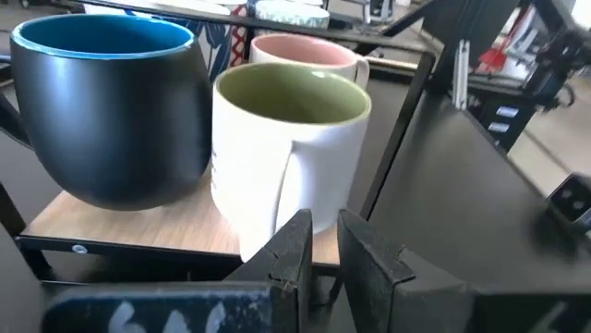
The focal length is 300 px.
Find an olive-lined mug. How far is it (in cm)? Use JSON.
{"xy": [291, 149], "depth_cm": 14.4}
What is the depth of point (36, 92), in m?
0.136
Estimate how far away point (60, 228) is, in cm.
18.3
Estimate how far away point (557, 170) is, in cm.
226.4
